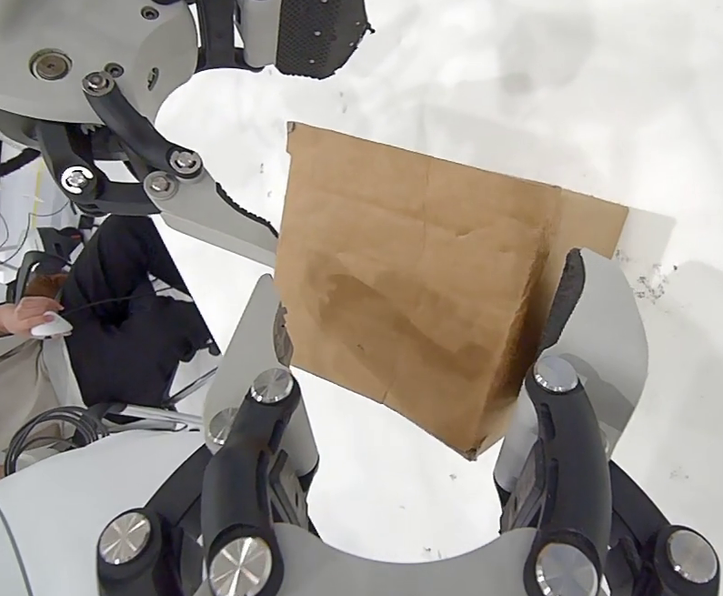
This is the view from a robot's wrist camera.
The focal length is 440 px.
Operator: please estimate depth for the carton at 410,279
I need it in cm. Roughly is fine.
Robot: around 13 centimetres
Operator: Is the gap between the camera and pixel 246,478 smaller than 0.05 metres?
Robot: no
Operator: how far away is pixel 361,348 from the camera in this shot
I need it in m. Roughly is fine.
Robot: around 0.14 metres
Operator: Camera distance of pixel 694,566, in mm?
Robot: around 63 millimetres
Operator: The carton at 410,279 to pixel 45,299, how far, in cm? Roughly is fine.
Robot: around 120 centimetres
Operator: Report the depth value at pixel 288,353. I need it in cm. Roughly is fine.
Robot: around 11 centimetres
